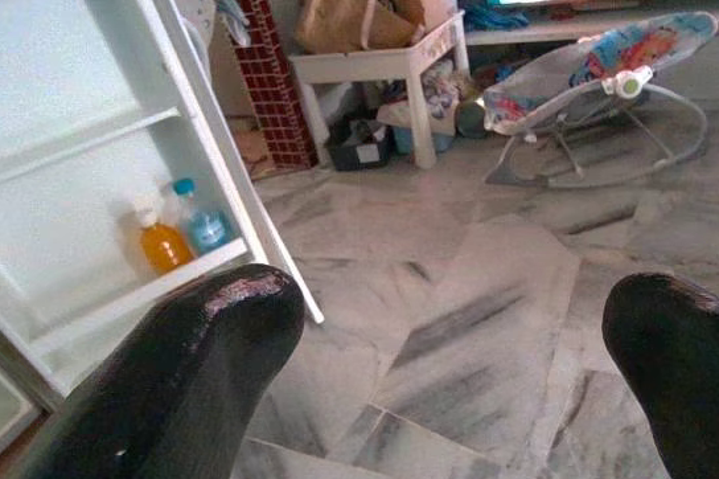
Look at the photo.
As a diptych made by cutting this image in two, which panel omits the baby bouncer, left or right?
Left.
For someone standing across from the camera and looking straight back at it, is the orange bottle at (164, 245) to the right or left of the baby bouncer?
Right.
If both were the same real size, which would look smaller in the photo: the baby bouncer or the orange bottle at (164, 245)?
The baby bouncer.
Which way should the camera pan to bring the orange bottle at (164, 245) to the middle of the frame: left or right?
Left.
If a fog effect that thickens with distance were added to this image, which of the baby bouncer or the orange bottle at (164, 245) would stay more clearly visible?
The orange bottle.
